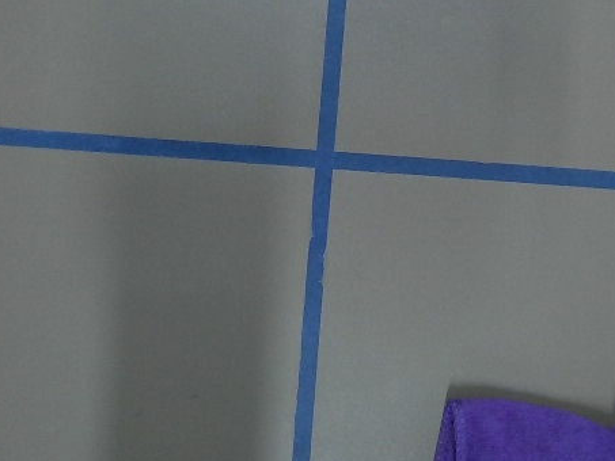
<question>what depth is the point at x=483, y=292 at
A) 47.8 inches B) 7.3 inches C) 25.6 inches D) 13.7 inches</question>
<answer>D)</answer>
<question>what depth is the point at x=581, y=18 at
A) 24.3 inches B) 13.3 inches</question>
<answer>B)</answer>
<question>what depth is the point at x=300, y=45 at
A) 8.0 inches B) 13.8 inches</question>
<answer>B)</answer>
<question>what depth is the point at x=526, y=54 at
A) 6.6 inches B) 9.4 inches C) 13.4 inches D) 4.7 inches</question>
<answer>C)</answer>
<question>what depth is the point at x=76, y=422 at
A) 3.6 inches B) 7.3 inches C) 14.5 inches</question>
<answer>C)</answer>
